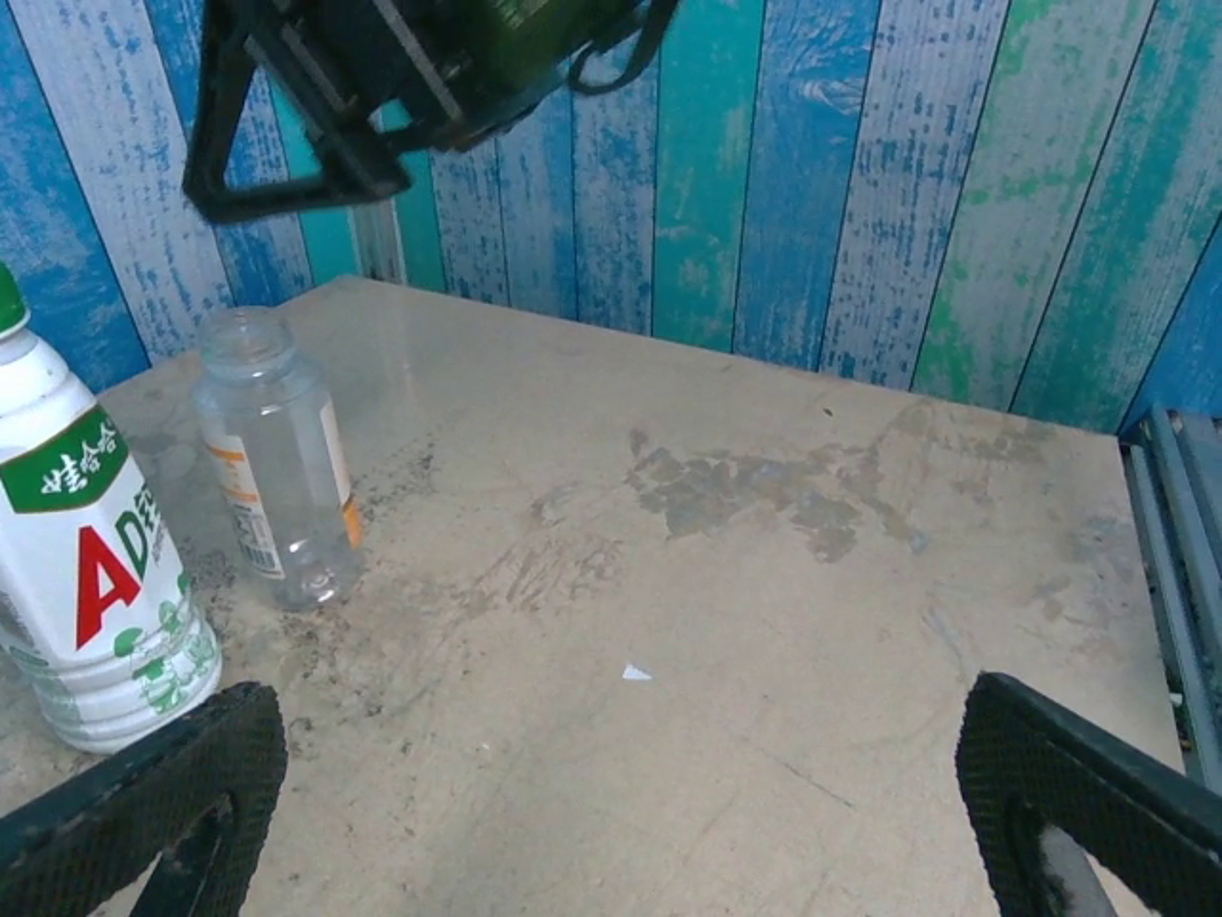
[INFO] the green-red label camera range: 24.8 cm
[INFO] the green-red label at (73, 467) ↔ the bottle at (260, 396) distance: 8.2 cm
[INFO] the bottle at (260, 396) major axis length: 15.2 cm
[INFO] depth to the bottle at (260, 396): 31.8 cm
